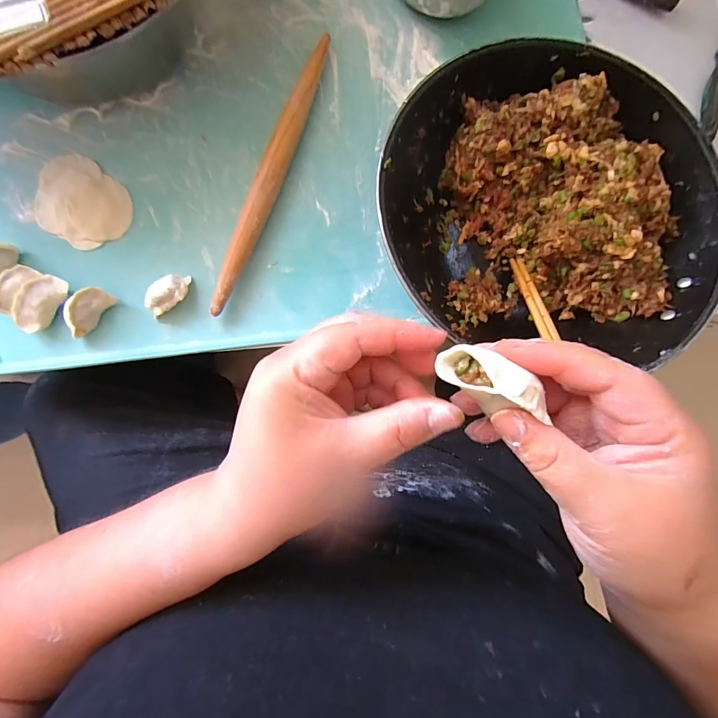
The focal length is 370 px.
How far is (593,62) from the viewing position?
1.144 ft

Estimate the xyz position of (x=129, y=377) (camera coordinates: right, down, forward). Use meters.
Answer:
(-0.254, 0.021, 0.414)

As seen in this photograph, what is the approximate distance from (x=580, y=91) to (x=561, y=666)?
43.3cm

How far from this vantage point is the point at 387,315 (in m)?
0.392

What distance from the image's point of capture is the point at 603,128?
35.4cm

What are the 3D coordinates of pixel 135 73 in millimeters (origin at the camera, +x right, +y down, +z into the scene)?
(-232, -297, 387)

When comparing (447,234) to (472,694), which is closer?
(472,694)

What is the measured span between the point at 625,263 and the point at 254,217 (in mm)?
351

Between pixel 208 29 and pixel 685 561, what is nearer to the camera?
pixel 685 561

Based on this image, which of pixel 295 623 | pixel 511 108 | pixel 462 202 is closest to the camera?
pixel 295 623

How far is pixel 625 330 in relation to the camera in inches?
14.38

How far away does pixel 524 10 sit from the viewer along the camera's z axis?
0.445 meters

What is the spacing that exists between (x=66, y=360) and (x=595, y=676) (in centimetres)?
46.0

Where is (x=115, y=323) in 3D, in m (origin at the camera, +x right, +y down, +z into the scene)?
(-0.241, -0.035, 0.369)

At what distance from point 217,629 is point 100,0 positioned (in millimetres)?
426

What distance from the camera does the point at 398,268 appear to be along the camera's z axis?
0.299m

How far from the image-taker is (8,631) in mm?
174

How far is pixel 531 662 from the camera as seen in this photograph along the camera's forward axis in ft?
0.498

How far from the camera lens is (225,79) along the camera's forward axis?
1.308ft

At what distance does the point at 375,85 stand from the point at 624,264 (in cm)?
32.6

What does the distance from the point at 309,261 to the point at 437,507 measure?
0.264 meters

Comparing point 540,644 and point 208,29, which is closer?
point 540,644

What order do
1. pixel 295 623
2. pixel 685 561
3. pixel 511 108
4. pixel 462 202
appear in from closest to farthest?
pixel 685 561, pixel 295 623, pixel 511 108, pixel 462 202
